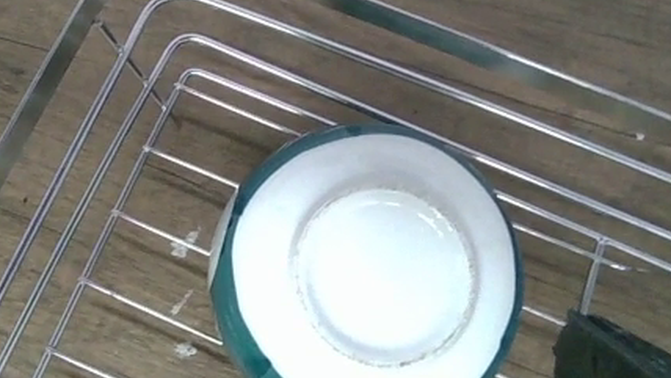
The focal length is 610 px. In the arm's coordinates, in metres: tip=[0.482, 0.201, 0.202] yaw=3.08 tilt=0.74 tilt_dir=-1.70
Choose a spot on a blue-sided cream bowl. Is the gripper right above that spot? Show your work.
Blue-sided cream bowl: pixel (370, 273)
Going straight down, the gripper lands at: (256, 336)
Offset right in the image ≈ 0.034 m
Offset up in the image ≈ 0.018 m
Image right, in the arm's axes = (cos(yaw), sin(yaw)) = (cos(3.08), sin(3.08)) = (-0.998, 0.062)
Image up, in the arm's axes = (-sin(yaw), cos(yaw)) = (-0.062, -0.998)
Move = offset right * image right + offset up * image up = 0.034 * (-0.998, 0.062) + 0.018 * (-0.062, -0.998) = (-0.035, -0.016) m
Goal = tip + move = (0.482, 0.201) + (-0.035, -0.016) = (0.447, 0.185) m
Distance to move = sqrt((-0.035)^2 + (-0.016)^2) = 0.038 m
Lined up (within 0.02 m)? 0.038 >= 0.02, so no
